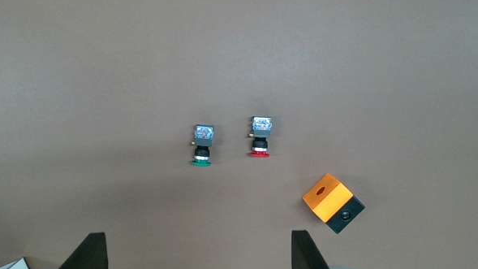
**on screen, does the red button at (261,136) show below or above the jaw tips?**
In the frame, the red button at (261,136) is above the jaw tips.

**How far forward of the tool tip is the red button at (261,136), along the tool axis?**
17.1 inches in the pointing direction.

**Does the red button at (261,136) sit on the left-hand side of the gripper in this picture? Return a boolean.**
false

